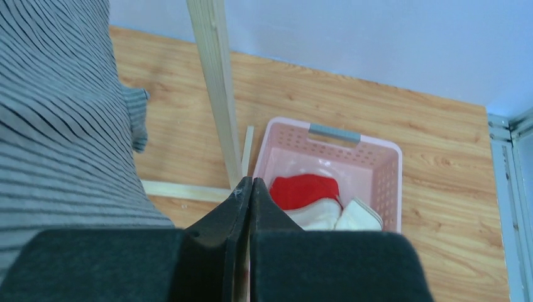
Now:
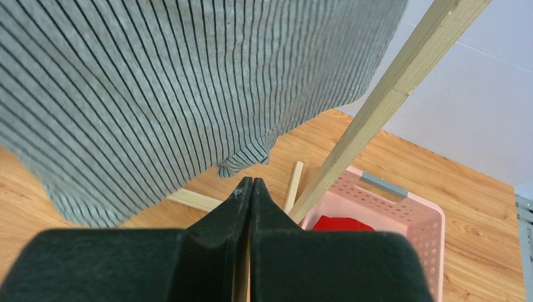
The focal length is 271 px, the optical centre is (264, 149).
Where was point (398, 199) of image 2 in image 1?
[354, 145]
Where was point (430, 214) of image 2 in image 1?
[388, 154]
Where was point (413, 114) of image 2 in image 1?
[365, 51]
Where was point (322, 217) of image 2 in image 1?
[278, 178]
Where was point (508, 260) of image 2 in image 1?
[480, 183]
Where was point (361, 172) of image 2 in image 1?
[308, 125]
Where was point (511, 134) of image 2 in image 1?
[468, 51]
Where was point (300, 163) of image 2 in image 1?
[250, 128]
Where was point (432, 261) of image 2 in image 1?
[392, 201]
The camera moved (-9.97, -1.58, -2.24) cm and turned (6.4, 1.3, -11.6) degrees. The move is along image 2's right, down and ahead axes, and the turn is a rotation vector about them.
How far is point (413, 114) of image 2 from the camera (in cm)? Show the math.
Same point in image 1: (365, 51)
Lens distortion: small
Without the rotation = (365, 51) rotated by (-6.4, -1.3, 11.6) degrees = (369, 105)
Shift in x = 369 − 413 = -44 px
Pixels from centre = 369 − 264 = 105 px
Depth = (focal length × move right − pixels from centre × move ahead) ÷ shift = (271 × (-9.97) − 105 × (-2.24)) ÷ (-44) = (-2701.87 − (-235.2)) ÷ (-44) = -2466.67 ÷ (-44) = 56.1 cm
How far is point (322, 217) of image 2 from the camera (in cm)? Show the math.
Same point in image 1: (278, 178)
Lens distortion: small
Without the rotation = (278, 178) rotated by (-6.4, -1.3, 11.6) degrees = (263, 211)
Shift in x = 263 − 322 = -59 px
Pixels from centre = 263 − 264 = -1 px
Depth = (focal length × move right − pixels from centre × move ahead) ÷ shift = (271 × (-9.97) − (-1) × (-2.24)) ÷ (-59) = (-2701.87 − 2.24) ÷ (-59) = -2704.11 ÷ (-59) = 45.8 cm
